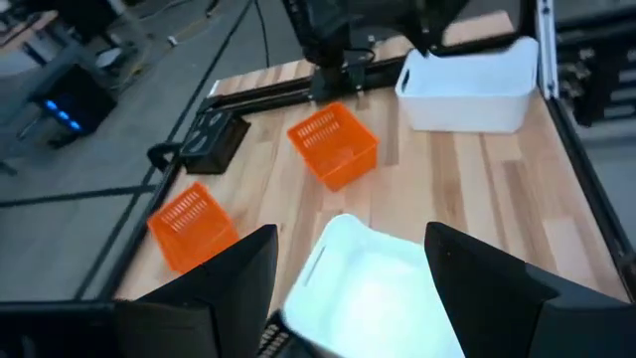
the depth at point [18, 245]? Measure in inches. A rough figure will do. 81 in
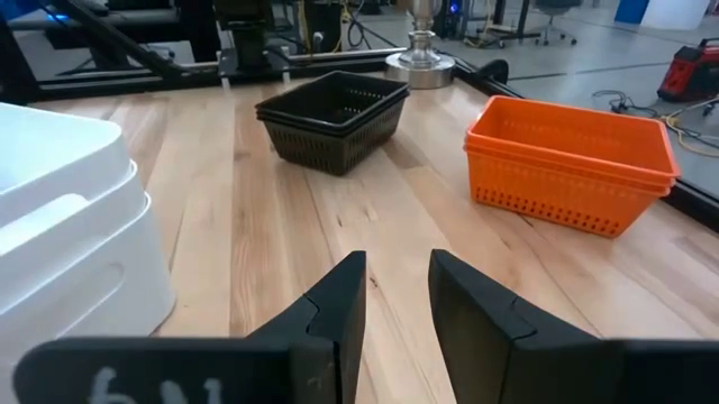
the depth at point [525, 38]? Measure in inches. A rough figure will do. 173 in
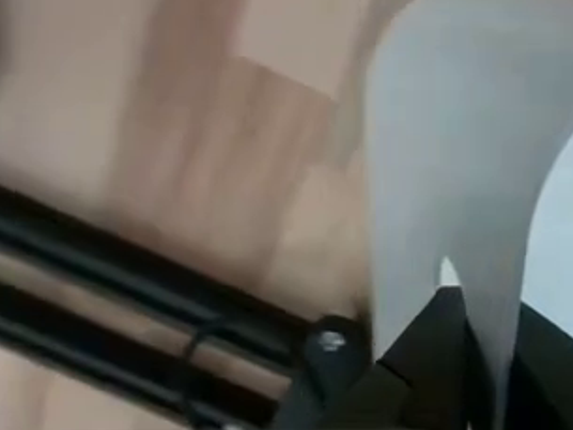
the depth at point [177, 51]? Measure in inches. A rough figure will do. 11 in
